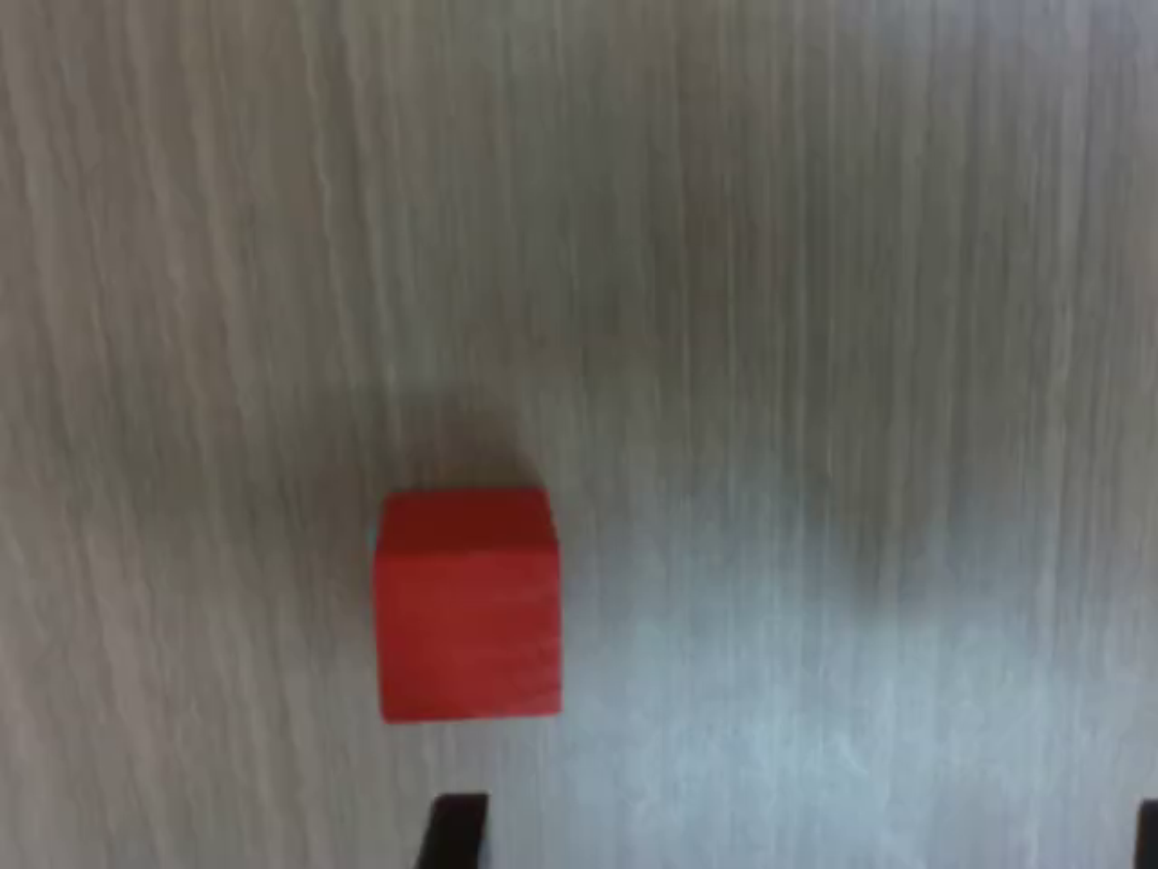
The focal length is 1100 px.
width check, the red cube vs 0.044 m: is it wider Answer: No.
